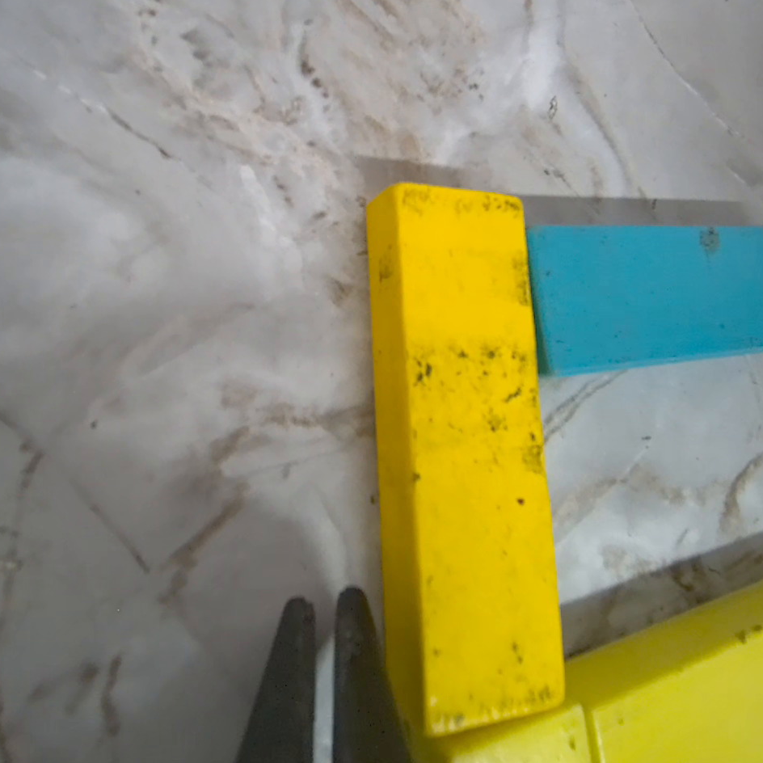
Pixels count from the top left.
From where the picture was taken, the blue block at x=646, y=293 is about 0.12 metres away.
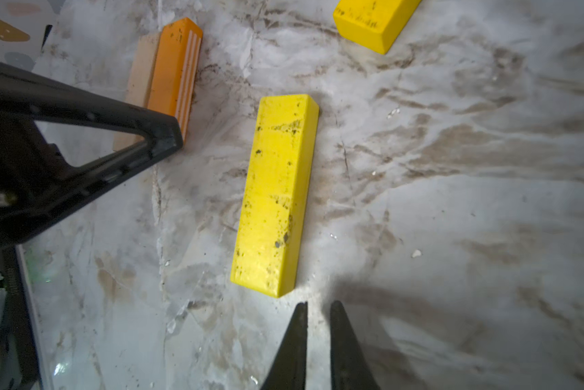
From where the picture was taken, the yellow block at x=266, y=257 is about 0.10 metres away.
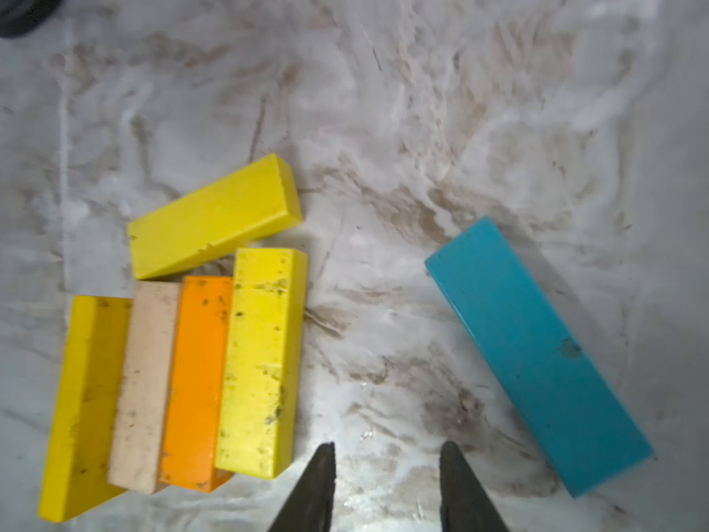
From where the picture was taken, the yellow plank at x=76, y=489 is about 0.14 metres away.
